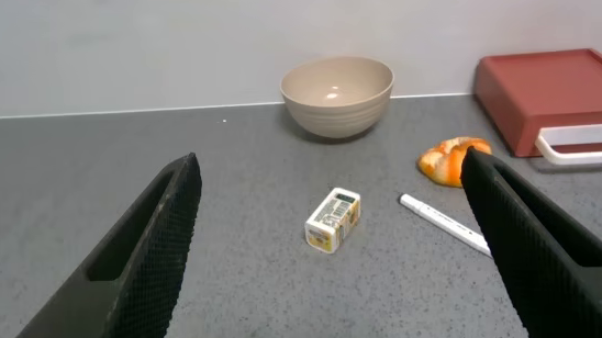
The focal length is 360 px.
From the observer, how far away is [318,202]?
1.719 feet

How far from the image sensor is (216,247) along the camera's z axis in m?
0.479

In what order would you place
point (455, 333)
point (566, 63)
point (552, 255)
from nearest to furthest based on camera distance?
point (552, 255) → point (455, 333) → point (566, 63)

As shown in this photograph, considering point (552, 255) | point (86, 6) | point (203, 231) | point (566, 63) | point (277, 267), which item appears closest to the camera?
point (552, 255)

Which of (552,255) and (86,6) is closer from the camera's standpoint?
(552,255)

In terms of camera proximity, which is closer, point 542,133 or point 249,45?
point 542,133

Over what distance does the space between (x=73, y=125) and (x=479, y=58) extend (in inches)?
34.73

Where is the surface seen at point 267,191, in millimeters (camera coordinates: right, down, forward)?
(-53, 35, 557)

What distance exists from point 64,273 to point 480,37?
0.776 metres

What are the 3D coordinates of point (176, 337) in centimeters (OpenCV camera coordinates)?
(-13.7, 18.6, 38.5)

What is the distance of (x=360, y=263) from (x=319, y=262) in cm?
5.1

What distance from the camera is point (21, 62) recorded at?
788 mm

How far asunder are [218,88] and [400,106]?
15.24 inches

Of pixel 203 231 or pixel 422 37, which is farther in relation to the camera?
pixel 422 37

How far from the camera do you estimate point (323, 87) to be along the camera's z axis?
0.698 metres

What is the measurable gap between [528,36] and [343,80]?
343mm

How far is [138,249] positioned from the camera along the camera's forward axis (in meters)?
0.079

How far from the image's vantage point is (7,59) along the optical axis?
0.788 metres

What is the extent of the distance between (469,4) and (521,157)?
285mm

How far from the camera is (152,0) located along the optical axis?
680mm

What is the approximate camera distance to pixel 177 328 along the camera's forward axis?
392 mm

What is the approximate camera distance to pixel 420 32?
660 mm

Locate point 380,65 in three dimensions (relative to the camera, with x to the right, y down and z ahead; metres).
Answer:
(0.144, -0.187, 0.644)
